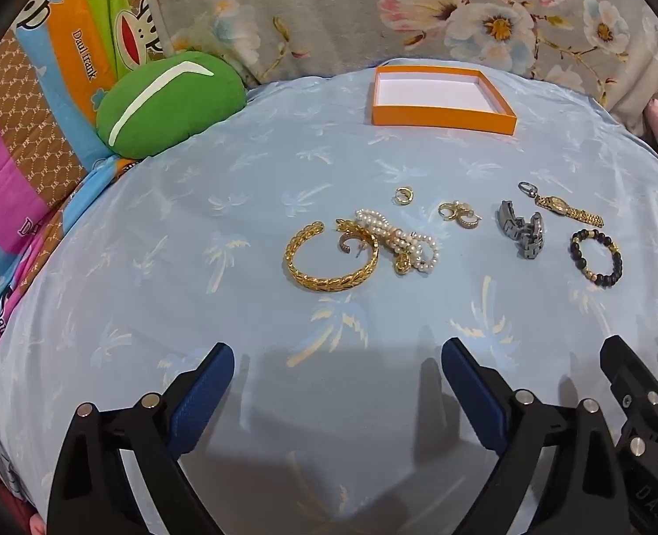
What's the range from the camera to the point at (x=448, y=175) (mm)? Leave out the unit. 227
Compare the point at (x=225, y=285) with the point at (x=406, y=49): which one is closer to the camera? point at (x=225, y=285)
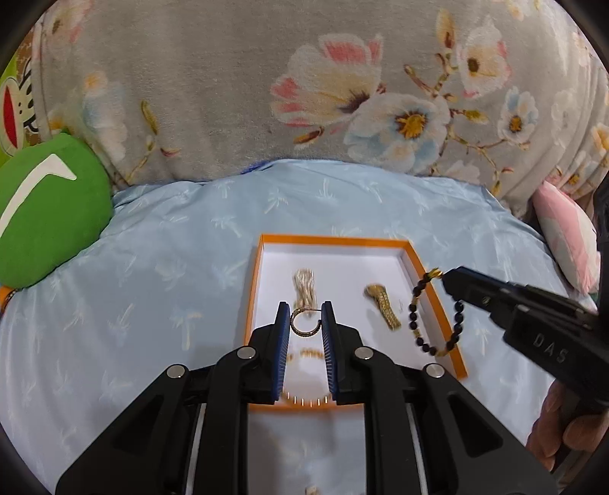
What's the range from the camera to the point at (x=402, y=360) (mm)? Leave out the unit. 210
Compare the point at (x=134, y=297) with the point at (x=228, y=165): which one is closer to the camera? point at (x=134, y=297)
